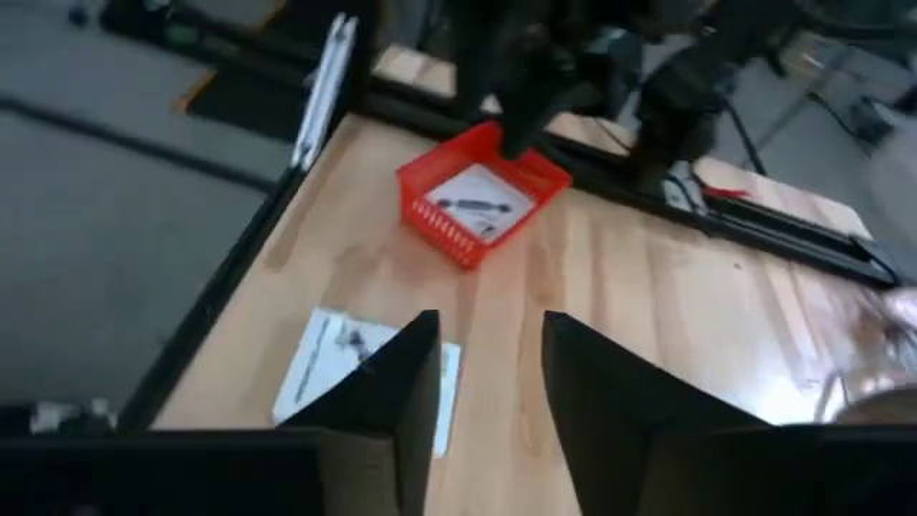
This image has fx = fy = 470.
(1) how do i move the hand so it points straight at the card at x=324, y=364, left/right and up/down
Solution: Left: 10.4 centimetres, then down: 12.6 centimetres.
(2) How far is it from the fingertips to the red bin at x=482, y=192?
Solution: 37.4 centimetres.
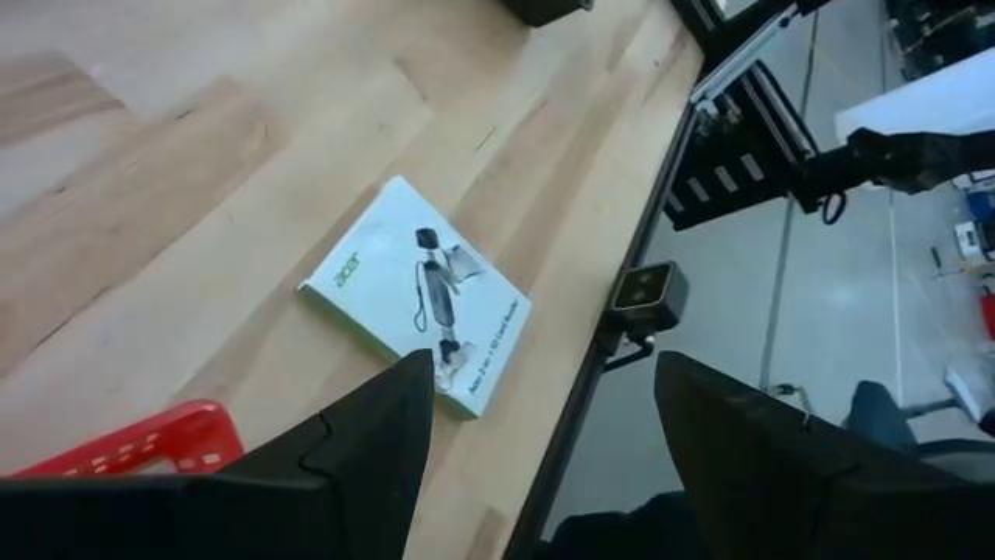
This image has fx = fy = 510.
(3) How far is it from the fingertips to the card at x=415, y=293?
Solution: 19.8 centimetres.
